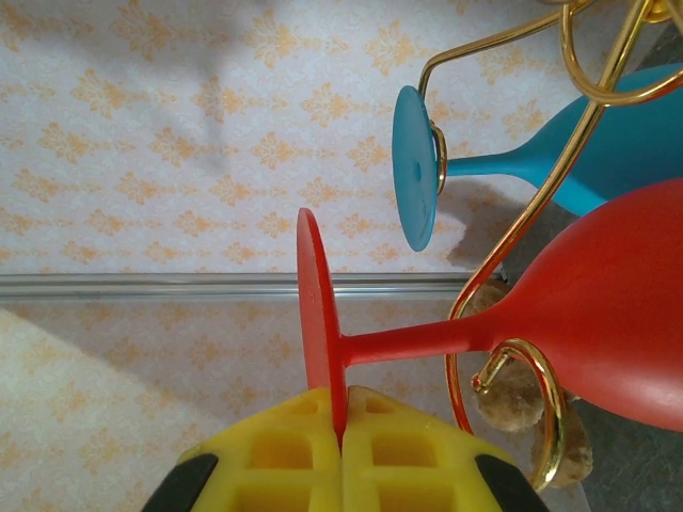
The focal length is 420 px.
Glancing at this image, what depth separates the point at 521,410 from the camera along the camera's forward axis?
44.0 cm

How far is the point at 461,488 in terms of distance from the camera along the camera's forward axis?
0.057 metres

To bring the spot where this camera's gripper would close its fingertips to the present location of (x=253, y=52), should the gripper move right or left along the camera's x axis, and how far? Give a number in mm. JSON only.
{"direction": "left", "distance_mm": 95}

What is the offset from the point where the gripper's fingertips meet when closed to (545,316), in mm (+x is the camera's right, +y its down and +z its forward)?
(54, -18, 19)

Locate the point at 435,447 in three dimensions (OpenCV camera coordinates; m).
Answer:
(0.015, 0.032, 0.069)

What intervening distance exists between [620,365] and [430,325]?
0.048 m

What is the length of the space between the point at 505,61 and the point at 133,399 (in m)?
0.677

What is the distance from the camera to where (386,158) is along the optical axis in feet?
1.819

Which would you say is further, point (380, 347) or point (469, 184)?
point (469, 184)

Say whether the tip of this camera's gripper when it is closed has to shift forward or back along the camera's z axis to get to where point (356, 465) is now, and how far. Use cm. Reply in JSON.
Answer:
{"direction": "back", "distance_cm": 3.2}

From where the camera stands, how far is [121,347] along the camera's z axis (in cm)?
66.7

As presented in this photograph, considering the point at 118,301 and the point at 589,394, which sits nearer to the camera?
the point at 589,394

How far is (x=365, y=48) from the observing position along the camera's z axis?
43.1 centimetres

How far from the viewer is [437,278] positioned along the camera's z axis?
0.789m

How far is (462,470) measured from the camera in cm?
6.0

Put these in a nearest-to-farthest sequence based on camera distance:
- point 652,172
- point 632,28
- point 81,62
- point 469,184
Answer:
point 632,28
point 652,172
point 81,62
point 469,184

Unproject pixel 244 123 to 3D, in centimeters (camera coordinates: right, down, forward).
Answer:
(-11.9, -15.3, 49.2)

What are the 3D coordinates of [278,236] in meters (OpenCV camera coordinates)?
(-0.108, -0.026, 0.665)

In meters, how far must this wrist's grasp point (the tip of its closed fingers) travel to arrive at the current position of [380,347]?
0.020

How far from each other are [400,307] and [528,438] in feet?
0.964

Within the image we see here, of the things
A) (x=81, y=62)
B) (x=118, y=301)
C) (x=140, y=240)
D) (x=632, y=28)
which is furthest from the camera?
(x=118, y=301)

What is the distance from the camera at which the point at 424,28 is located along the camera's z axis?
16.48 inches

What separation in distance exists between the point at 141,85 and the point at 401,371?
0.554 m

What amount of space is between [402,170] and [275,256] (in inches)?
20.42

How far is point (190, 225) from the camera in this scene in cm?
62.9

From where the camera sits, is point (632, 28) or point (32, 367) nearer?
point (632, 28)

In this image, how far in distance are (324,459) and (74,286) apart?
773 millimetres
